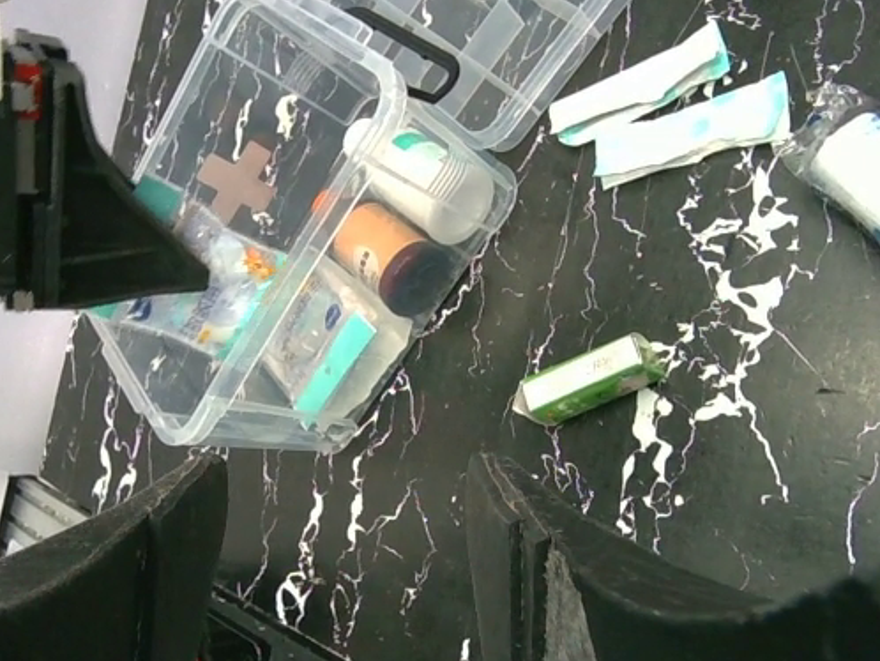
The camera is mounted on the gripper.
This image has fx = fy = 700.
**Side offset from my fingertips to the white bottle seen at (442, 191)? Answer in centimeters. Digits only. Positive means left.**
-4.1

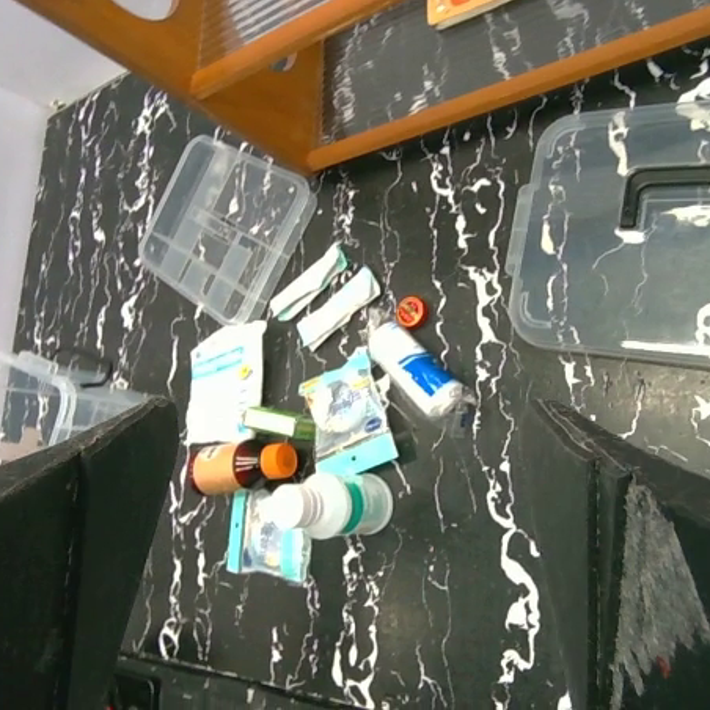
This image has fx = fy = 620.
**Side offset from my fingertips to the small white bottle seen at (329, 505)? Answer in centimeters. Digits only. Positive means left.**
2.6

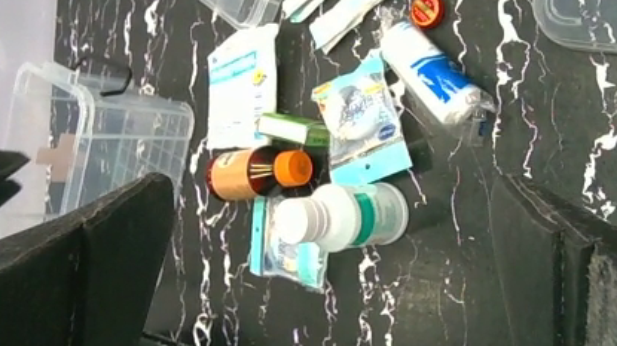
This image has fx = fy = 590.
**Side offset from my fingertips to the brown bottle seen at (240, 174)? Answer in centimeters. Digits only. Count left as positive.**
9.0

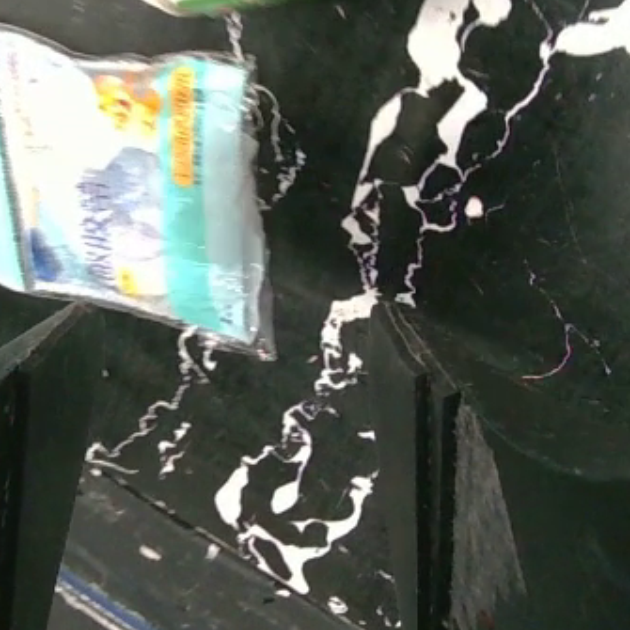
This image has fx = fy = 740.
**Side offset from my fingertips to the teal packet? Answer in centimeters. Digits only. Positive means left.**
3.1

